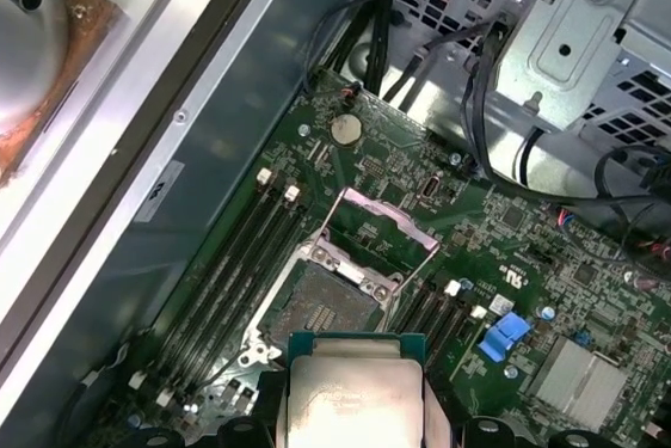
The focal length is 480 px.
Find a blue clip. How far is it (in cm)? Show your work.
Location: (510, 330)
Endpoints: (487, 354), (519, 317)
Size in pixels = √((519 - 487)² + (354 - 317)²) = 49 px
Actual size ≈ 3.1 cm
Depth = focal length · actual size / size in pixels = 480 · 3.1 / 49 = 30.4 cm
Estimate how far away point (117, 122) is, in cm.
33.8
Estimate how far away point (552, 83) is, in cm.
23.0
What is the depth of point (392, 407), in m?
0.148
